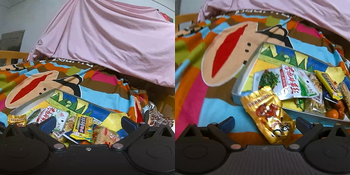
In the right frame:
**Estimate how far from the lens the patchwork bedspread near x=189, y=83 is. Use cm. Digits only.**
16.5

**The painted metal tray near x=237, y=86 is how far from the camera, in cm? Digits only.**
19.3

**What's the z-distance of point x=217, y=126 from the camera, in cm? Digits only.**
9.4

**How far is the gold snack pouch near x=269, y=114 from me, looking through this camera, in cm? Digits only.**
14.5

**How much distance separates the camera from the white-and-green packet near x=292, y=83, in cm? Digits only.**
20.4

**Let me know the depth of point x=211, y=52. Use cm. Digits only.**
25.3

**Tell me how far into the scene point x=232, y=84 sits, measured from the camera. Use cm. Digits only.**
20.7

